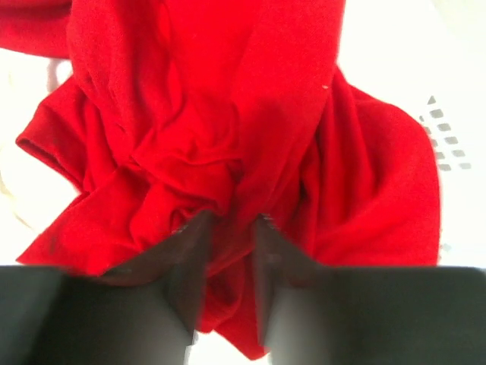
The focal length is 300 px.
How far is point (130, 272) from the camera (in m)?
0.07
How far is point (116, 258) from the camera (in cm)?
15.7
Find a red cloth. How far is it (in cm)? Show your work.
Pixel: (216, 106)
Edge pixels: (70, 179), (437, 179)
Size in the image = 437 - 70 = 367 px
Physical size ~ 18.9 cm
Depth = focal length * physical size / size in the image = 300 * 18.9 / 367 = 15.4 cm
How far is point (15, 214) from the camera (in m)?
0.16
